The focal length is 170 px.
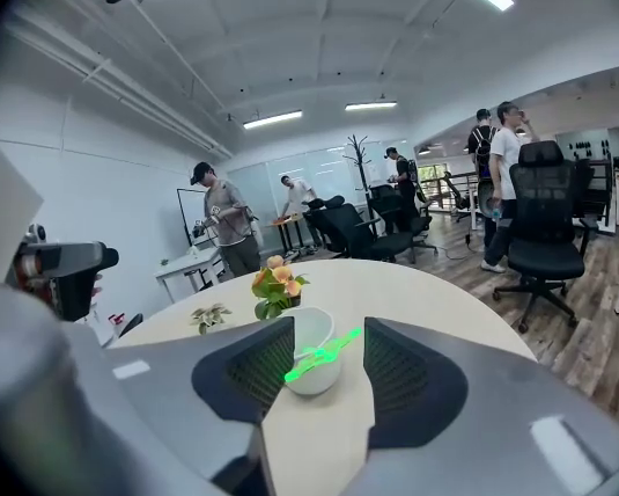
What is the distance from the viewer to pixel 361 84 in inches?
113.27

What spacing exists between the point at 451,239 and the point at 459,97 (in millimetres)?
3155

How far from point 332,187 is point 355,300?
14.689 feet

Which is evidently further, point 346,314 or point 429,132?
point 429,132

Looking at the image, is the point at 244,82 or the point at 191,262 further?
the point at 244,82

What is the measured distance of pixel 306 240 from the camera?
4613 mm

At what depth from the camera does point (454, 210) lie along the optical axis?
327.7 centimetres

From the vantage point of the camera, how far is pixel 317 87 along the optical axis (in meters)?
2.907

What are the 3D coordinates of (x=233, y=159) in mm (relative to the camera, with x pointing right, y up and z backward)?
(-2109, 2329, -4244)

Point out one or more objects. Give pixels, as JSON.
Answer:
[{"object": "stick", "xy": [324, 356]}]

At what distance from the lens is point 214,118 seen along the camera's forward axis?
3054mm

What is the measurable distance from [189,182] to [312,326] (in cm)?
391.1

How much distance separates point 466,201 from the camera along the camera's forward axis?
2.613m

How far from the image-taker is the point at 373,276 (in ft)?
1.710

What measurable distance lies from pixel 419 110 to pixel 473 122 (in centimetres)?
157.4

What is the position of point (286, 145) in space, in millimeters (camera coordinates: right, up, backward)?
(-670, 2690, -4197)

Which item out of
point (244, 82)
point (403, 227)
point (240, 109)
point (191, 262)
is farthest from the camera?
point (240, 109)

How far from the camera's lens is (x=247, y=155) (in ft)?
13.902
